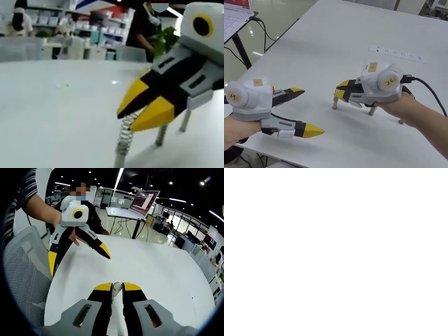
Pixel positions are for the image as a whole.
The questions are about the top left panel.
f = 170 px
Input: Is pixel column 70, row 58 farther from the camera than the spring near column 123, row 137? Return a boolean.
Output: True
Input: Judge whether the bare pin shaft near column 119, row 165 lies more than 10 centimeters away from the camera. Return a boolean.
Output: True
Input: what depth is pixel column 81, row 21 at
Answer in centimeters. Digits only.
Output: 444.2
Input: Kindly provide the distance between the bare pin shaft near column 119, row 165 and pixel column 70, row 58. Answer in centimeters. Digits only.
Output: 277.8
